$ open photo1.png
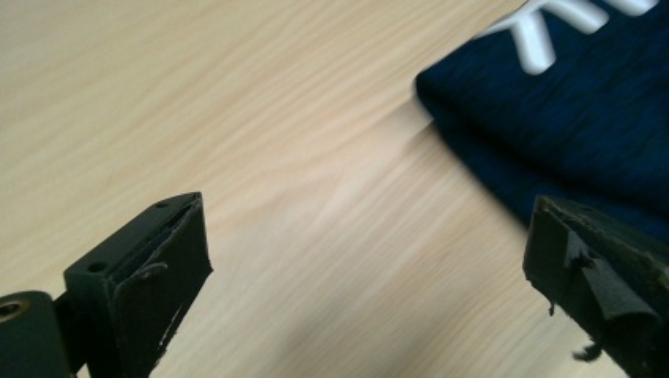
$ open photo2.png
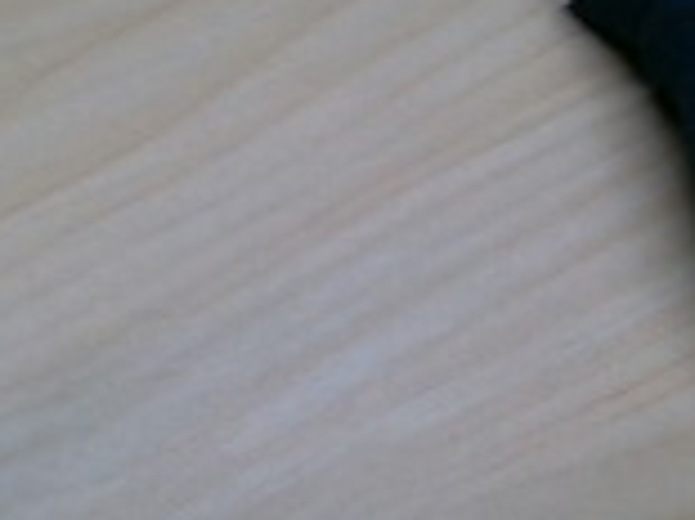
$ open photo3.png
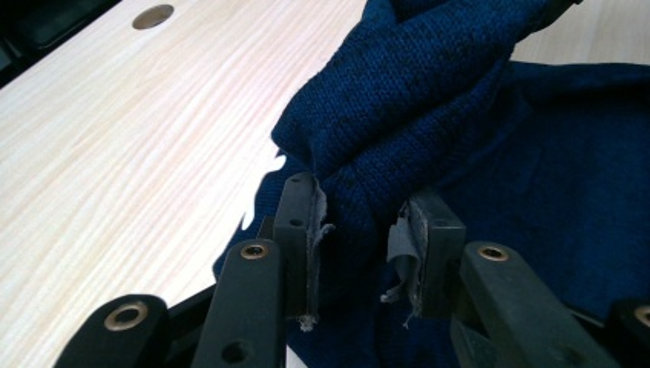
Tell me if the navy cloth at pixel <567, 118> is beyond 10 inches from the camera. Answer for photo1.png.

no

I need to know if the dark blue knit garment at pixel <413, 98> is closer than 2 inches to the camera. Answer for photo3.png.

no

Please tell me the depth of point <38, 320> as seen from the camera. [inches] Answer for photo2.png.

I'd say 5.5 inches.

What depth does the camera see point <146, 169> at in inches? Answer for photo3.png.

Point <146, 169> sits about 9.2 inches away.

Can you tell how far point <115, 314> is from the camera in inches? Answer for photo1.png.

Roughly 2.3 inches.

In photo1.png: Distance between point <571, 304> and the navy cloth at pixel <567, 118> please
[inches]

My estimate is 3.5 inches.

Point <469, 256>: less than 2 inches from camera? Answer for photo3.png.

no

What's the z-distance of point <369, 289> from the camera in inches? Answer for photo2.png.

Approximately 5.9 inches.

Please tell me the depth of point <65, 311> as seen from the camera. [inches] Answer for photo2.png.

About 5.6 inches from the camera.

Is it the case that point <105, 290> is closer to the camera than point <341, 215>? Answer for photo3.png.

no

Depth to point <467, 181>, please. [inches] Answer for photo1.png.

It's about 6.0 inches away.

